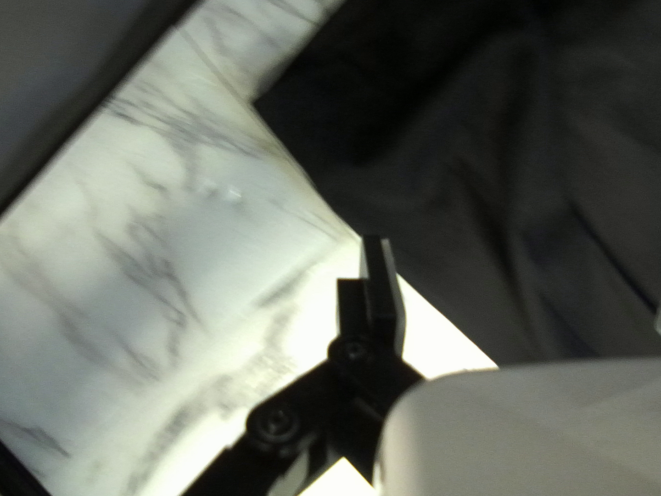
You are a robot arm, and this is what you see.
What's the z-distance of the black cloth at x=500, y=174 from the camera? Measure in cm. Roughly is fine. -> 27 cm from the camera.
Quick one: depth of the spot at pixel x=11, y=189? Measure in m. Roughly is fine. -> The spot at pixel x=11, y=189 sits about 0.33 m away.
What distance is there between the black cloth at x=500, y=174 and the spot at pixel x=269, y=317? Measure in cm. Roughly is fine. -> My estimate is 16 cm.
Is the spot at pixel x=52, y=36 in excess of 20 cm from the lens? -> Yes.
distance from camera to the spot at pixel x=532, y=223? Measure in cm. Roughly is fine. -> About 27 cm.
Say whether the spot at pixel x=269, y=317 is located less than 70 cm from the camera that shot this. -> Yes.
